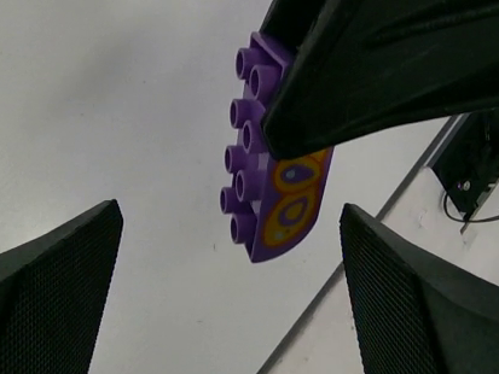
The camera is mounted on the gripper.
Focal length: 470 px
How far left or right should I steer the arm to line up with the purple lego at (271, 200)? Give it in metres. Count right as positive.
Answer: 0.013
At what distance from the camera does the purple lego at (271, 200) appear? Give it in metres.
Answer: 0.132
